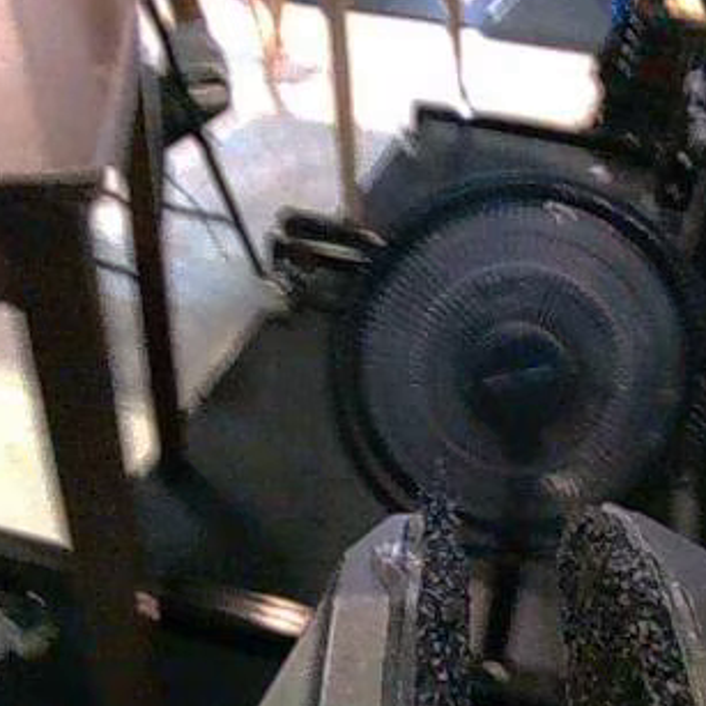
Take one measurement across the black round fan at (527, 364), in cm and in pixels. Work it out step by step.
Physical span ≈ 29.4 cm
Edges: (361, 292), (675, 428)
Span in the image = √((675 - 361)² + (428 - 292)²) = 342 px
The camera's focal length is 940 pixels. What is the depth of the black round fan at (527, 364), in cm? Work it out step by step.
Depth = focal length · physical span / span in the image = 940 · 29.4 / 342 = 80.8 cm
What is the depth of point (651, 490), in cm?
80.8
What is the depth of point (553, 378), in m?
0.79
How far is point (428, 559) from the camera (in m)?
0.09
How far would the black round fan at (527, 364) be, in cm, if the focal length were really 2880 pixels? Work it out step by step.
Depth = focal length · physical span / span in the image = 2880 · 29.4 / 342 = 247.6 cm
